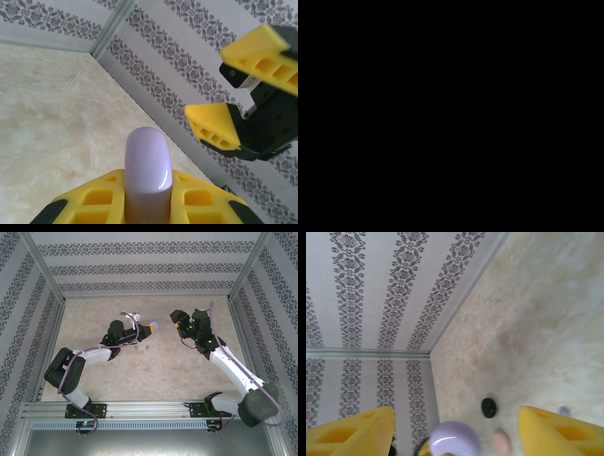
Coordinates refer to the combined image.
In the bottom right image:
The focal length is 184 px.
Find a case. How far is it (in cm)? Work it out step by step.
Location: (454, 441)
Opposite edges: (429, 438), (478, 438)
Apparent size = 478 - 429 = 49 px
Physical size ≈ 4.5 cm
Distance = focal length × physical size / apparent size = 184 × 4.5 / 49 = 16.9 cm
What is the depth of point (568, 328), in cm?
29.7
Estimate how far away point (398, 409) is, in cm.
78.3
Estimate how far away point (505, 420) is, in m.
0.417
